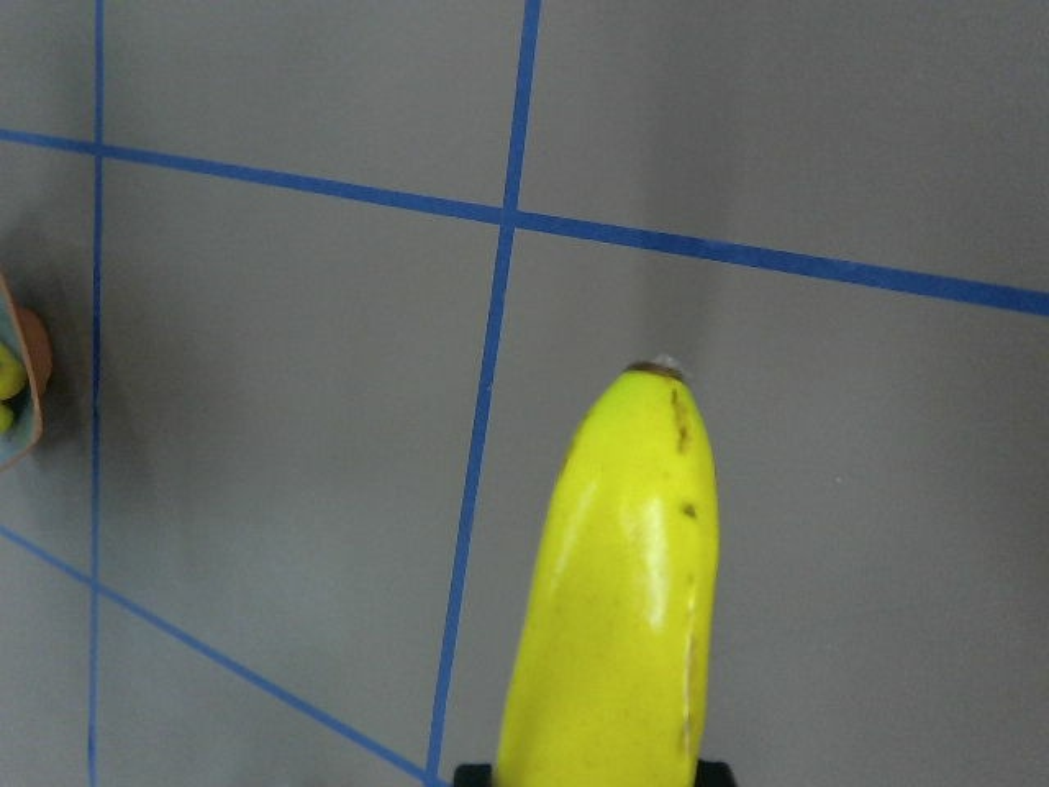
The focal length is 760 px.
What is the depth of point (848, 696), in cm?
39.7
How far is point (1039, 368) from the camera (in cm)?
33.4
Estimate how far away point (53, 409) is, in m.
0.720
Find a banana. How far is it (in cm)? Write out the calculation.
Pixel: (607, 697)
Edges: (537, 565), (713, 594)
Size in the image = sqrt((713 - 537)**2 + (594 - 565)**2) = 178 px
Real size ~ 3.5 cm
Distance = focal length * real size / size in the image = 760 * 3.5 / 178 = 14.9 cm
